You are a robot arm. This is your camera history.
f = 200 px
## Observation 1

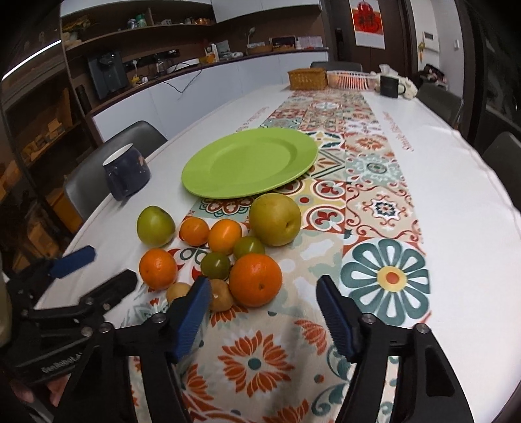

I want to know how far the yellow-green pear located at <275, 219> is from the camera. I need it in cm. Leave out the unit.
16.6
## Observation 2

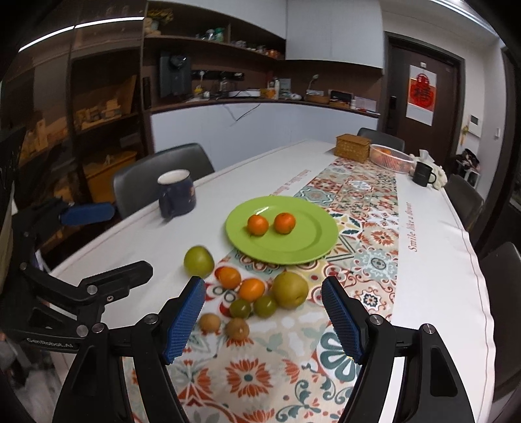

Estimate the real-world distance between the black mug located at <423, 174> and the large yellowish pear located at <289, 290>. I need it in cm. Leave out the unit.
84.8
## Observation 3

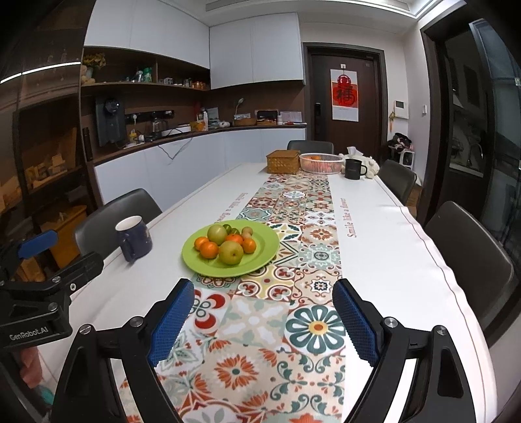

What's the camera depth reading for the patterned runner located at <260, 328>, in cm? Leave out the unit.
26.9
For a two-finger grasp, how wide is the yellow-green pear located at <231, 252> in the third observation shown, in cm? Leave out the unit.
4.9
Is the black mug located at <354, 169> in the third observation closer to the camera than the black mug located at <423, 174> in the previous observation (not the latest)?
no
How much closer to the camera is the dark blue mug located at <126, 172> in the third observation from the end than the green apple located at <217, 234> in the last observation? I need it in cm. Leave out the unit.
14.3
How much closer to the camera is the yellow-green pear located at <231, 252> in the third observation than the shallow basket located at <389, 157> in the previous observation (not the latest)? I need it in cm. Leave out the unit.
37.7
